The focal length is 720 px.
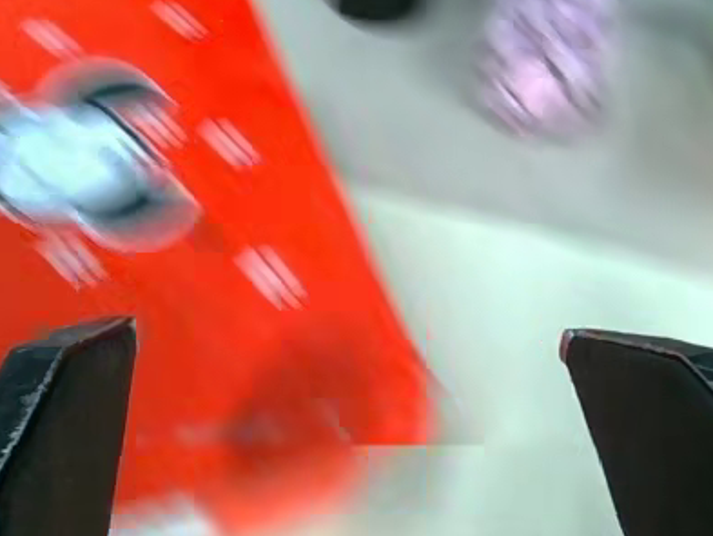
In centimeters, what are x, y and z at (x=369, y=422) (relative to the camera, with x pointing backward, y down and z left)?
(-16.1, 3.5, -0.3)

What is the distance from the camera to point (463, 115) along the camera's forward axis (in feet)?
1.019

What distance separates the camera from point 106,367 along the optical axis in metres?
0.087

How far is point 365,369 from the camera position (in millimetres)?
167

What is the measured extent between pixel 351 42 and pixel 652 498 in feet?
0.948

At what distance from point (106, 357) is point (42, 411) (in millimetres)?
21

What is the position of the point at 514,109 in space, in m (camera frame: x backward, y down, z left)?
(-0.316, -0.067, -0.066)

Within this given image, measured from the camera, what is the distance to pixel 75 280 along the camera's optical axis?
0.156m

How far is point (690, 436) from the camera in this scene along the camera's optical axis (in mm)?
77

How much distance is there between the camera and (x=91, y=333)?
8.4 centimetres

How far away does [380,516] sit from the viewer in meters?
0.178

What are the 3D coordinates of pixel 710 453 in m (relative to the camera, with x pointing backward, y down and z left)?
(-0.074, 0.019, -0.035)

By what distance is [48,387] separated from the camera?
0.224 ft

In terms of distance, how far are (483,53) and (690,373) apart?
0.926 ft

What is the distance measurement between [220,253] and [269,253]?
0.040 feet

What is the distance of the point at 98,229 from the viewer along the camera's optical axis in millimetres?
167
